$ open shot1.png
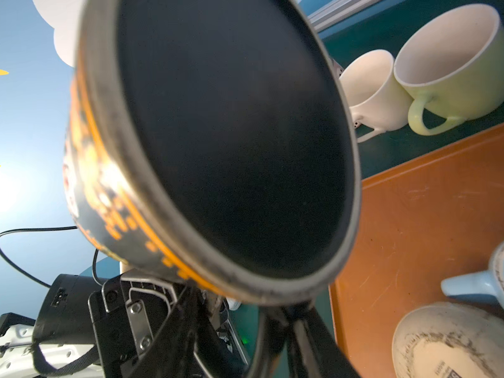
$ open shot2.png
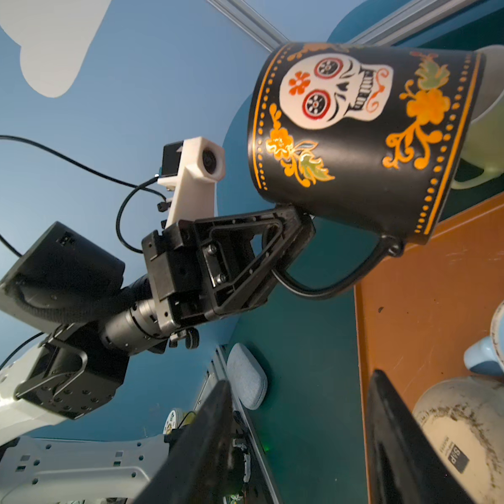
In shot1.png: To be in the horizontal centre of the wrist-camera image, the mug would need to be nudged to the left.
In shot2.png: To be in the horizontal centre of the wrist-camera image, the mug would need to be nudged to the left.
